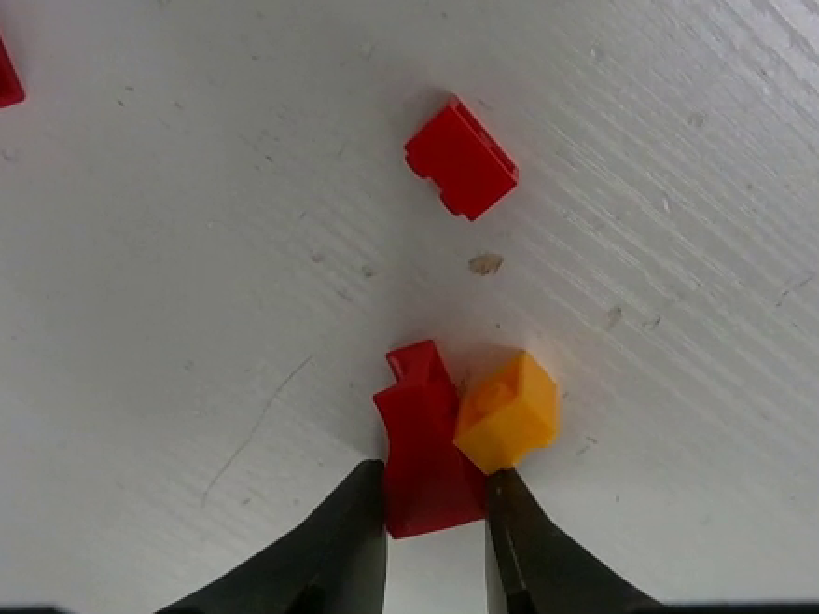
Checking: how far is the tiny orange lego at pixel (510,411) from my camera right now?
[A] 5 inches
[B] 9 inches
A
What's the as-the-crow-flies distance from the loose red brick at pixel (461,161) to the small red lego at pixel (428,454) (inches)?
2 inches
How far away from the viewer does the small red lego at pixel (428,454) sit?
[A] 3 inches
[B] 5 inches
B
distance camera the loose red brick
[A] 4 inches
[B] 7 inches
A
